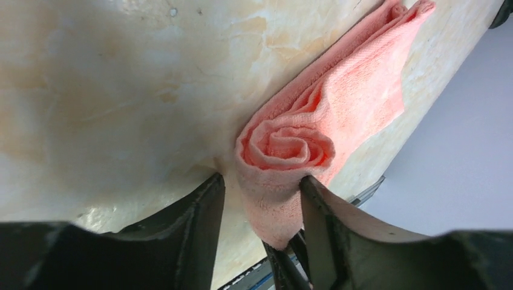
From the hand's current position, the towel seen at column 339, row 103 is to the right.
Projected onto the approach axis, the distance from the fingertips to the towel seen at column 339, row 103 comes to 4 centimeters.
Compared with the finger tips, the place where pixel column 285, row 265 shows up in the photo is lower.
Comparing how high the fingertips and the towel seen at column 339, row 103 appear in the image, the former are lower.
